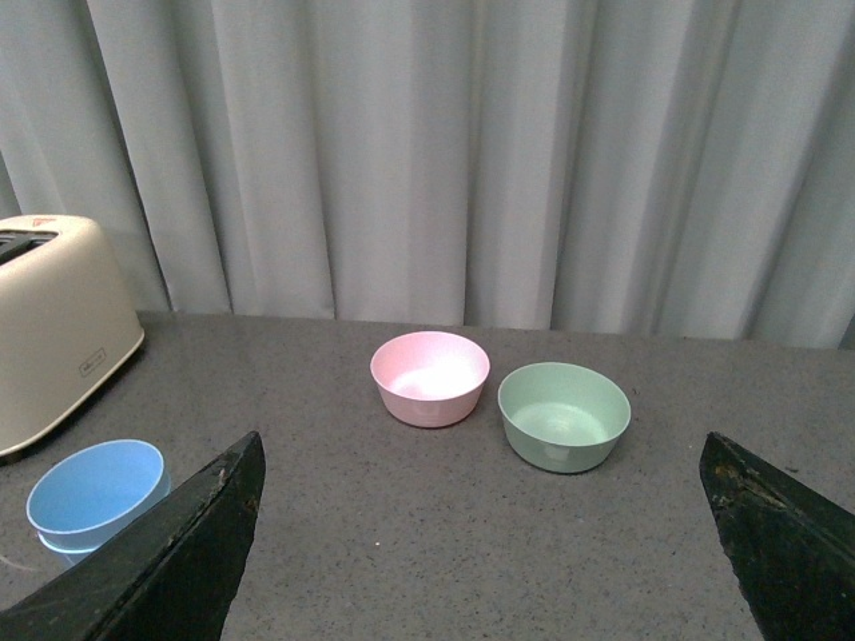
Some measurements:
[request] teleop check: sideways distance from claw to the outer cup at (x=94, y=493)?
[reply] Left by 9 inches.
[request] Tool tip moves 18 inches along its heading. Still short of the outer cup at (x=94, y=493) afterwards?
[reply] No.
